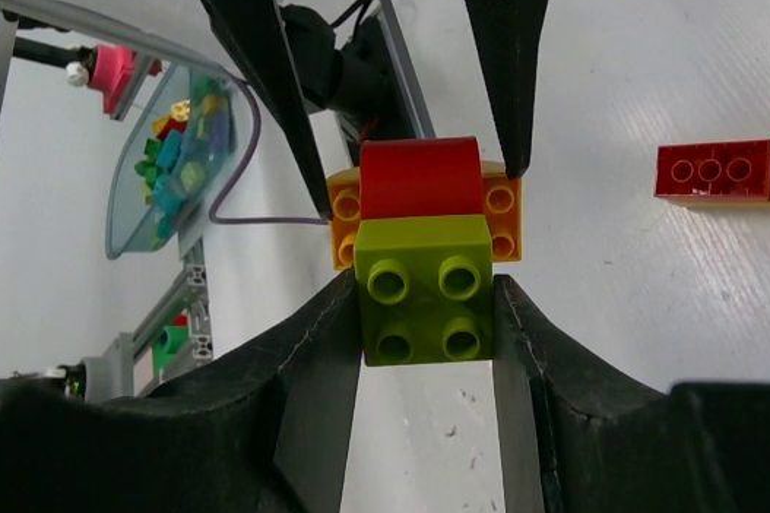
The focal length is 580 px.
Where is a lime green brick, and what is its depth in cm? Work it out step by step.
Position in the image: (424, 271)
Edge pixels: (420, 216), (430, 362)
Size in pixels = √((430 − 420)² + (362 − 216)²) = 146 px
Physical size ≈ 3.6 cm
Depth = focal length × physical size / size in pixels = 580 × 3.6 / 146 = 14.3 cm
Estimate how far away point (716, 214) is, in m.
0.355
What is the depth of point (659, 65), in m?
0.401
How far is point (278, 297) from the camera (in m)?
0.747
